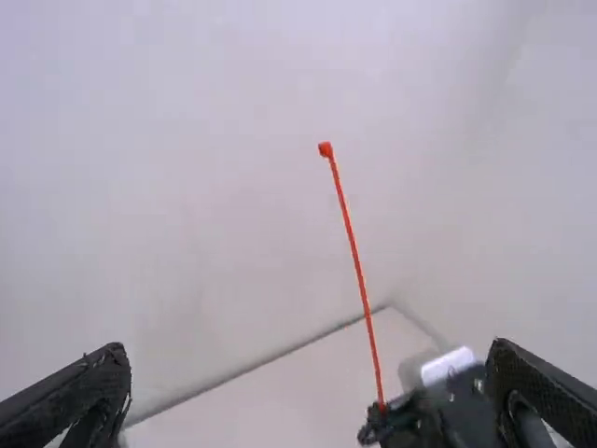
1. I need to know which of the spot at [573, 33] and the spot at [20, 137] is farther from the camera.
The spot at [573, 33].
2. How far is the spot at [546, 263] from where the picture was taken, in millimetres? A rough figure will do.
810 millimetres.
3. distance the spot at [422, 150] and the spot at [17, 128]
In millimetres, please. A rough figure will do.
657 millimetres.
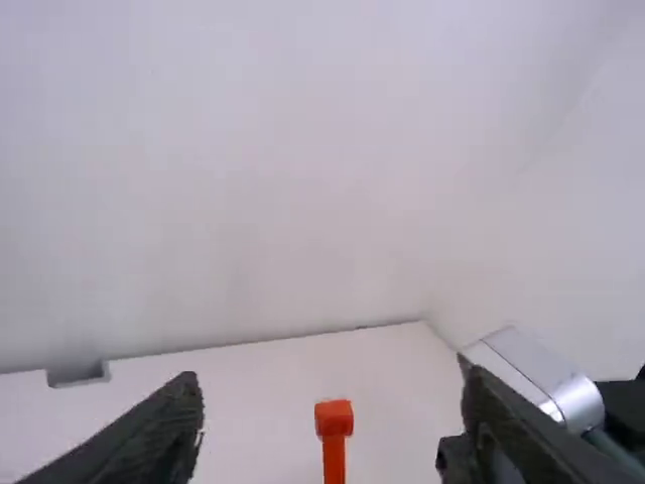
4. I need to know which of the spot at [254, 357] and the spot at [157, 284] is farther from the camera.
The spot at [254, 357].
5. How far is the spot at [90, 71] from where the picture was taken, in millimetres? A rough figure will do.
346 millimetres.
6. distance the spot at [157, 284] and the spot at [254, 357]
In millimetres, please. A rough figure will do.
213 millimetres.
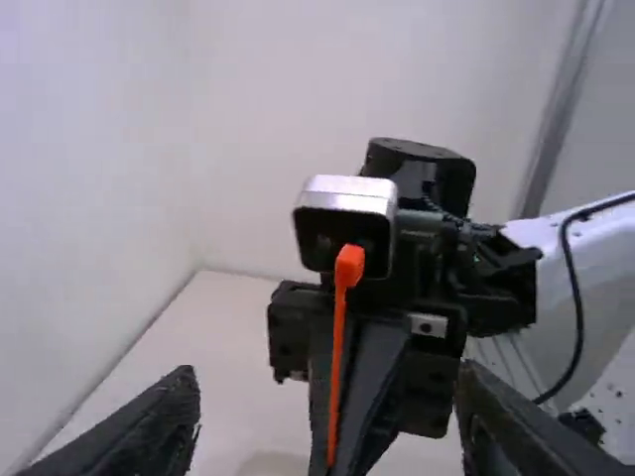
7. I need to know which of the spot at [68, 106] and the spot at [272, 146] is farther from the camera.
The spot at [272, 146].
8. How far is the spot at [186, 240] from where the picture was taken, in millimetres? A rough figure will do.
961 millimetres.
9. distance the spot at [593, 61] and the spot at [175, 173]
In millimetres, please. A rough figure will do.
879 millimetres.
